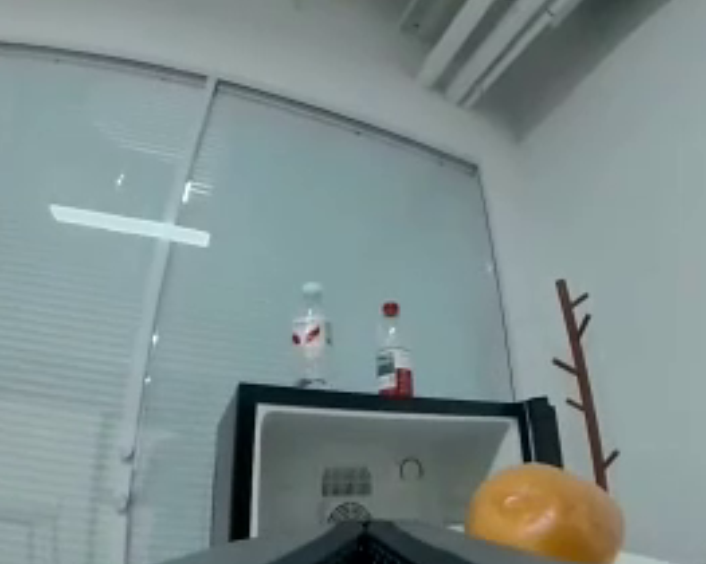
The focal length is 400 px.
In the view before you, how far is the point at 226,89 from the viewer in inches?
51.10

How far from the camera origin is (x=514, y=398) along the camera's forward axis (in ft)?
3.90

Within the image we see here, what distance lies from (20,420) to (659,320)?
1677mm

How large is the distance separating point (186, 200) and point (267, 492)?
0.81 m

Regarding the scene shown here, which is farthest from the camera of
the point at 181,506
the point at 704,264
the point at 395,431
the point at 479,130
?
the point at 479,130

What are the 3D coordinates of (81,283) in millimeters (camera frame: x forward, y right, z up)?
(858, -639, 7)

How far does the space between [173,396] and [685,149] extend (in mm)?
1603

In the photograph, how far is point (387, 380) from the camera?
2.238 feet

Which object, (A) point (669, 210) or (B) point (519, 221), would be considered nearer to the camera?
(A) point (669, 210)

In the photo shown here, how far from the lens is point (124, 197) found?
993mm

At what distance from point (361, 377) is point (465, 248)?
0.64 meters

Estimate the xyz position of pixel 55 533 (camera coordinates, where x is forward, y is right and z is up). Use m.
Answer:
(0.614, -0.604, -0.489)

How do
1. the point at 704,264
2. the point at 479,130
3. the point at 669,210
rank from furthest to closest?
the point at 479,130 > the point at 669,210 > the point at 704,264

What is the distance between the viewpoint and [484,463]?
0.56m

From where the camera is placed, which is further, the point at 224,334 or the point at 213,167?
the point at 213,167

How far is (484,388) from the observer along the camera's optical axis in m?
1.17

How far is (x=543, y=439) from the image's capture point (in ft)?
1.65

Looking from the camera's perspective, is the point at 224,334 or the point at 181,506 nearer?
the point at 181,506

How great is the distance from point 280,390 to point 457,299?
939 millimetres

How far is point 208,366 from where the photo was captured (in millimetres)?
893

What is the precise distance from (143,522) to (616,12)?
229.0 centimetres

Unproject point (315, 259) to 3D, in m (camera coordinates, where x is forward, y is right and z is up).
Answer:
(1.134, -0.105, 0.065)

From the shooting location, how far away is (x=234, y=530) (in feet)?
1.15
